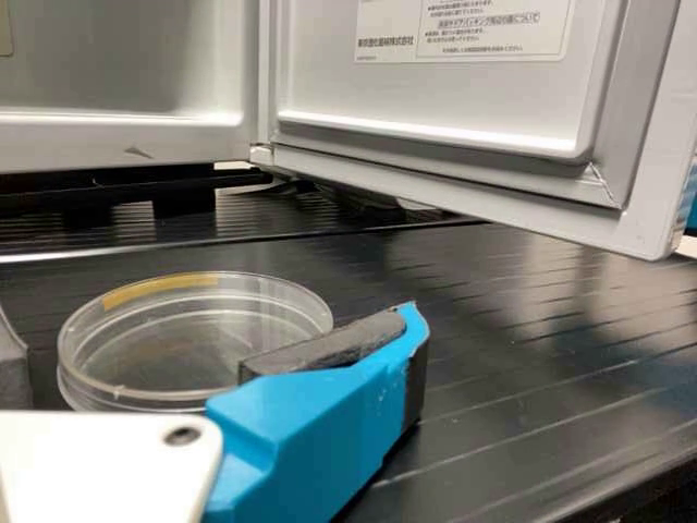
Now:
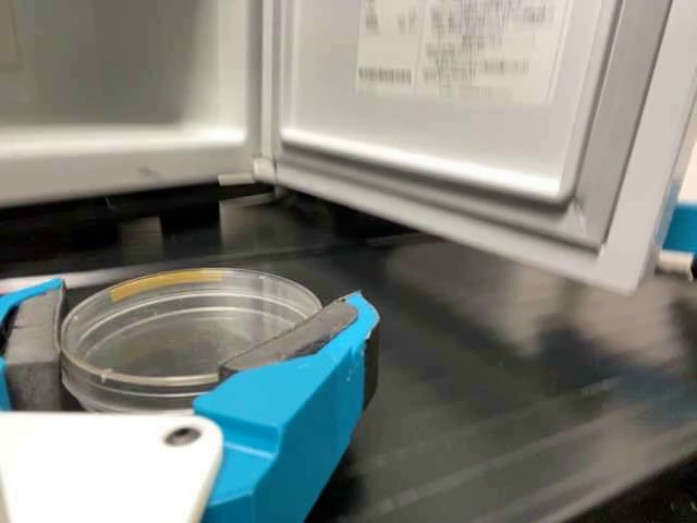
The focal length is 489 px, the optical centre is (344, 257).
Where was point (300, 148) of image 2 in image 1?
[297, 127]
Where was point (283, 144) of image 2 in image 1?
[280, 125]
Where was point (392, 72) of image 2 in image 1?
[393, 38]
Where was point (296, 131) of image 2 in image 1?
[293, 111]
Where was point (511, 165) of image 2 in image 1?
[521, 126]
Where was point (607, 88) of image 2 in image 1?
[626, 33]
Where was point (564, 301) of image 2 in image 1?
[579, 280]
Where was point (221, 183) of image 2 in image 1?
[216, 167]
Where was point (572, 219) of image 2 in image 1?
[589, 180]
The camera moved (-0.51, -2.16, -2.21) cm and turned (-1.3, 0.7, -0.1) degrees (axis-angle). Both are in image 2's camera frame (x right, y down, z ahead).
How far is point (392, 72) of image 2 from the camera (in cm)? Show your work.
Match in image 1: (393, 38)
Lens distortion: small
Corrected for the turn = (393, 38) rotated by (1.3, -0.7, 0.1) degrees = (388, 25)
Shift in y = 25 - 72 = -47 px
Pixels from centre = 25 - 257 = -232 px
Depth = (focal length · move down - pixels from centre · move ahead) / shift = (489 · (-2.16) - (-232) · (-2.21)) / (-47) = (-1056.24 - 512.72) / (-47) = -1568.96 / (-47) = 33.4 cm
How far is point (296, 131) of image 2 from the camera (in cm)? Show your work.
Match in image 1: (293, 111)
Lens distortion: small
Corrected for the turn = (293, 111) rotated by (1.3, -0.7, 0.1) degrees = (287, 99)
Shift in y = 99 - 131 = -32 px
Pixels from centre = 99 - 257 = -158 px
Depth = (focal length · move down - pixels from centre · move ahead) / shift = (489 · (-2.16) - (-158) · (-2.21)) / (-32) = (-1056.24 - 349.18) / (-32) = -1405.42 / (-32) = 43.9 cm
